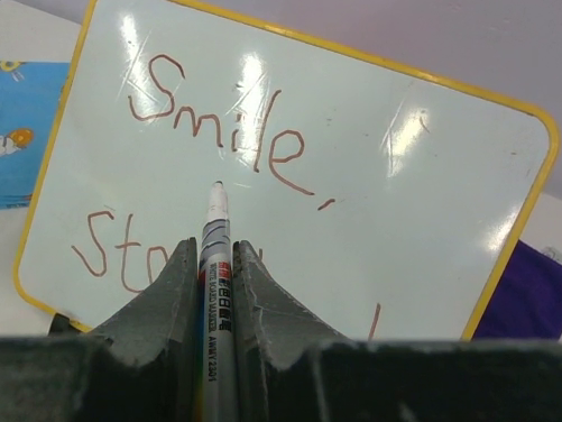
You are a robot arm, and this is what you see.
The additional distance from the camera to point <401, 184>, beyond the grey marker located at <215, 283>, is 8.4 in.
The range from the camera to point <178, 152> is 14.1 in.
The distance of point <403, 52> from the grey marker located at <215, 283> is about 23.4 in.
